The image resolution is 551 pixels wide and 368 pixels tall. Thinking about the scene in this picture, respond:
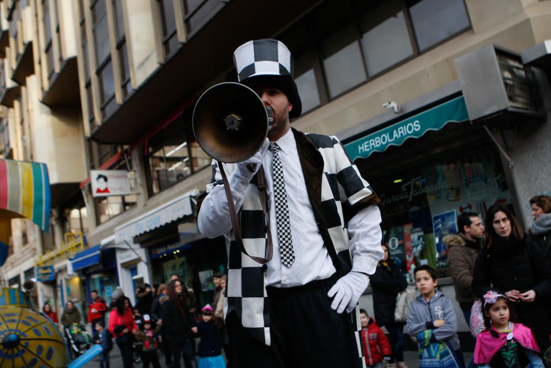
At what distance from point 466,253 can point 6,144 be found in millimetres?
36458

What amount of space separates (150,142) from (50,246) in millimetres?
15535

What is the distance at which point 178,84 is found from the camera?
12828 millimetres

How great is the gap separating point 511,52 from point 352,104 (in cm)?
321

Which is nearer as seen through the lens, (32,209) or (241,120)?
(241,120)

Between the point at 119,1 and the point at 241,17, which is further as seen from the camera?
the point at 119,1

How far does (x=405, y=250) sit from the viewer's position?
8523 mm

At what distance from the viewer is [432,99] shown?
7059mm

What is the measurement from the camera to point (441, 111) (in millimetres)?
6668

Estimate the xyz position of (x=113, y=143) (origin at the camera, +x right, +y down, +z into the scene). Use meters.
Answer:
(-5.78, -1.46, 16.92)

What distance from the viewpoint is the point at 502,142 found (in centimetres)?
672

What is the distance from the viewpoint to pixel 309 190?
2129 millimetres

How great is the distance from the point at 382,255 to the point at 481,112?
4616mm

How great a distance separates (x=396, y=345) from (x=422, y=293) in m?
1.28

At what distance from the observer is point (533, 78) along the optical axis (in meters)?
6.45

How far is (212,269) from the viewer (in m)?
13.7

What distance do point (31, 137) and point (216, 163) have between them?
85.6ft

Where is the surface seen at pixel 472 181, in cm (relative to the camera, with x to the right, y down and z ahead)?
(311, -3, 748)

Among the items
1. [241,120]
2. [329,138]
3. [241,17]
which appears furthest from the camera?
[241,17]

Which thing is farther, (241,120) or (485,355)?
(485,355)

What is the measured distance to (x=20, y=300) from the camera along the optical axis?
13.3ft

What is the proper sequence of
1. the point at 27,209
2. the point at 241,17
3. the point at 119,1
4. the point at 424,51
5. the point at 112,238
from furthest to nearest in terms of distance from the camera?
the point at 112,238 → the point at 119,1 → the point at 241,17 → the point at 424,51 → the point at 27,209

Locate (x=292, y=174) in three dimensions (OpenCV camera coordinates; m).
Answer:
(0.08, -0.05, 2.19)
